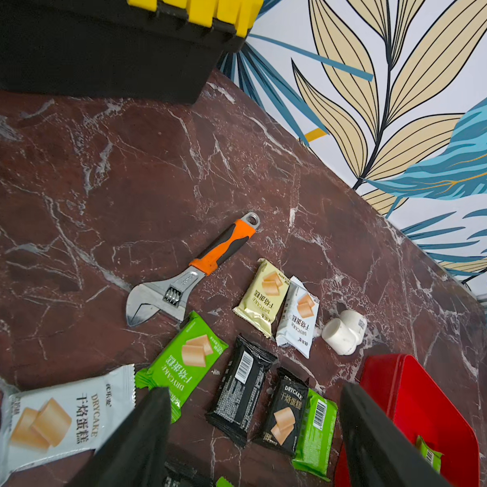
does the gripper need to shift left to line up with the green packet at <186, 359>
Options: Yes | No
Yes
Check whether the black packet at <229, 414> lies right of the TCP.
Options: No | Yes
No
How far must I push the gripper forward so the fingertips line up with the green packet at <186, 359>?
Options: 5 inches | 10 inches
5 inches
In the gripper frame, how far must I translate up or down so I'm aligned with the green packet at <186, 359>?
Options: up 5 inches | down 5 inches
down 5 inches
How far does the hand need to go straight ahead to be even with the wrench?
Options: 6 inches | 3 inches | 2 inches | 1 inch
6 inches
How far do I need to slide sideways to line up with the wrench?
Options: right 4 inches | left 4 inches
left 4 inches
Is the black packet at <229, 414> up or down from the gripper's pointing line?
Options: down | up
down
